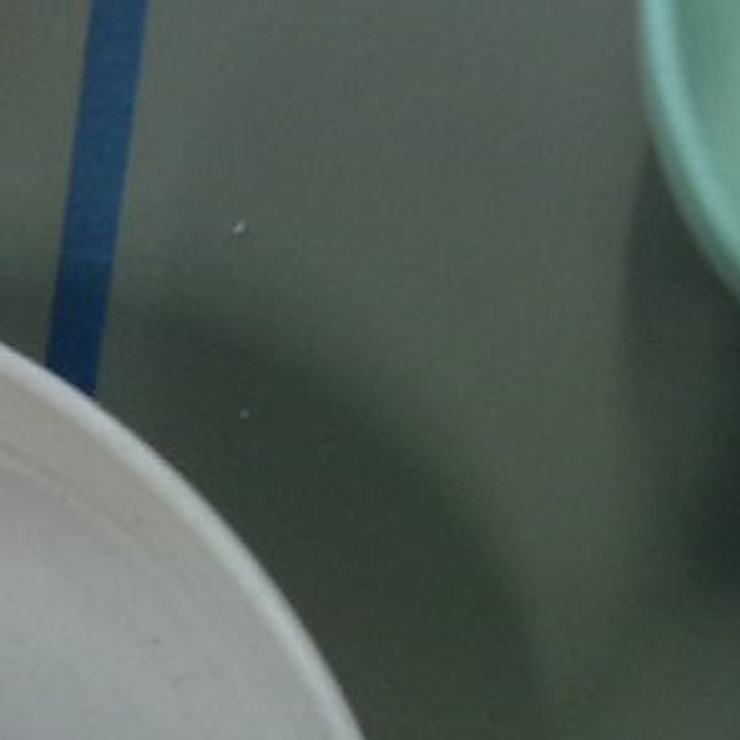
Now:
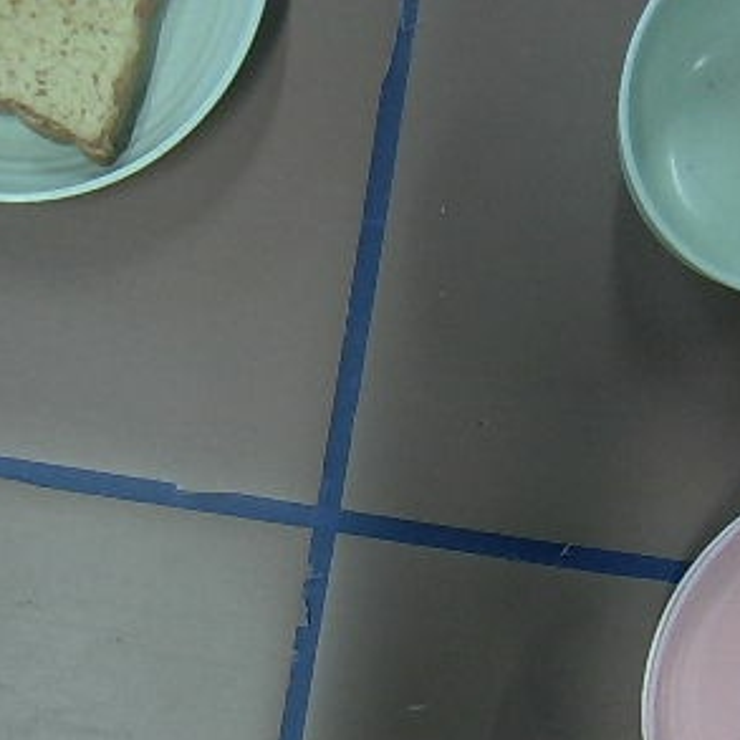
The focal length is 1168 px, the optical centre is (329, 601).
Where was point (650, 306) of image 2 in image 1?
[690, 438]
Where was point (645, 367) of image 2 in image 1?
[681, 569]
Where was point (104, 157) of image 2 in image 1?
out of view
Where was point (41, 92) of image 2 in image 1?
out of view
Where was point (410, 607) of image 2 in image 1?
out of view
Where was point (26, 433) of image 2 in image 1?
out of view
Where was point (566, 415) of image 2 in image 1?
[509, 673]
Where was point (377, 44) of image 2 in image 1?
out of view
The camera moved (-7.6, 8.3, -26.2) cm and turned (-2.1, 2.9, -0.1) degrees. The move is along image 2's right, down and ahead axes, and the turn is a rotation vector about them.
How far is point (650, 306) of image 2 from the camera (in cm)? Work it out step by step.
Same point in image 1: (690, 438)
Lens distortion: small
Without the rotation = (690, 438) rotated by (2.1, -2.9, 0.1) degrees = (628, 397)
Shift in y = 397 - 306 = 91 px
Pixels from centre = 397 - 601 = -204 px
Depth = (focal length * move down - pixels from centre * move ahead) / shift = (1168 * 8.3 - (-204) * (-26.2)) / 91 = (9694.4 - 5344.8) / 91 = 4349.6 / 91 = 47.8 cm
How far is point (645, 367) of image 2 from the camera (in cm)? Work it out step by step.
Same point in image 1: (681, 569)
Lens distortion: small
Without the rotation = (681, 569) rotated by (2.1, -2.9, 0.1) degrees = (618, 527)
Shift in y = 527 - 367 = 160 px
Pixels from centre = 527 - 601 = -74 px
Depth = (focal length * move down - pixels from centre * move ahead) / shift = (1168 * 8.3 - (-74) * (-26.2)) / 160 = (9694.4 - 1938.8) / 160 = 7755.6 / 160 = 48.5 cm
